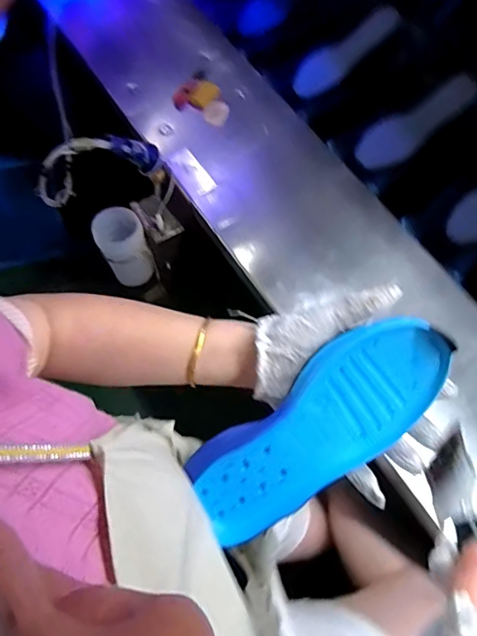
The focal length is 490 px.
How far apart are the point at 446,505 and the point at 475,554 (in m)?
0.031

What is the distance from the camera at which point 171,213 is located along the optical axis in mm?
788

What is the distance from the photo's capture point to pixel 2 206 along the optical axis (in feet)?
4.001

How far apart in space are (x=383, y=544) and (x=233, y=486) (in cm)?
34.2

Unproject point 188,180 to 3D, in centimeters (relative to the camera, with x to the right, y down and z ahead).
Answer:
(-7.5, -21.1, 74.2)

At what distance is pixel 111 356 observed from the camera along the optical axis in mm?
410

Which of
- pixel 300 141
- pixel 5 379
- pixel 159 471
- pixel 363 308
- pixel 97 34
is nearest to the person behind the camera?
pixel 5 379

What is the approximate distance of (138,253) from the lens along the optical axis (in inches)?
31.17

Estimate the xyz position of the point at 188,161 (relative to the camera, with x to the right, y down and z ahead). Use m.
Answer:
(-0.076, -0.244, 0.755)

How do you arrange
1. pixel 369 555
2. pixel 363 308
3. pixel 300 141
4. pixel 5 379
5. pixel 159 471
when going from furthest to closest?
pixel 300 141, pixel 369 555, pixel 363 308, pixel 159 471, pixel 5 379

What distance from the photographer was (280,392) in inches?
15.94

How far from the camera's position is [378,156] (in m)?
0.819

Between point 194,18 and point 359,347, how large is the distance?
0.870 metres

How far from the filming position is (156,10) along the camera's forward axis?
97.9cm

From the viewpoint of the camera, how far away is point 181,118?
0.814 metres

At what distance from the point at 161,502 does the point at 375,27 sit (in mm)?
898

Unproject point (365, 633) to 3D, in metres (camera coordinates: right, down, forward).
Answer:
(0.135, 0.332, 0.527)

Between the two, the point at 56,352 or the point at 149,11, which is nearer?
the point at 56,352

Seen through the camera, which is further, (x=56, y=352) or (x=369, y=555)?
(x=369, y=555)

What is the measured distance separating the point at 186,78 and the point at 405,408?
0.709 metres

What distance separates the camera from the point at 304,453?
401 millimetres

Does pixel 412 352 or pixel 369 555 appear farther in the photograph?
pixel 369 555

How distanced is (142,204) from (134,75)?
0.261 m
